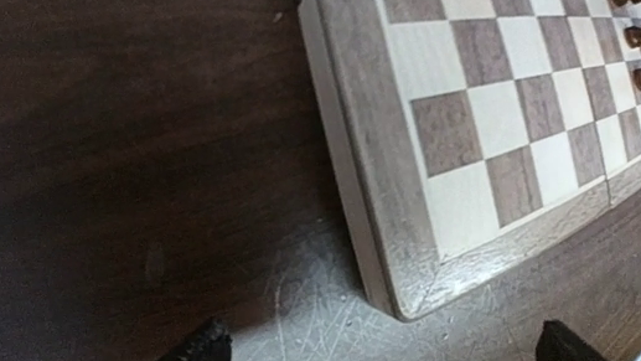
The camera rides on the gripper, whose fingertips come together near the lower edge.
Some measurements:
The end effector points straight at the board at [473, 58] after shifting 3.8 cm right and 4.2 cm up.
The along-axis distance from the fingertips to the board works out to 11.2 cm.
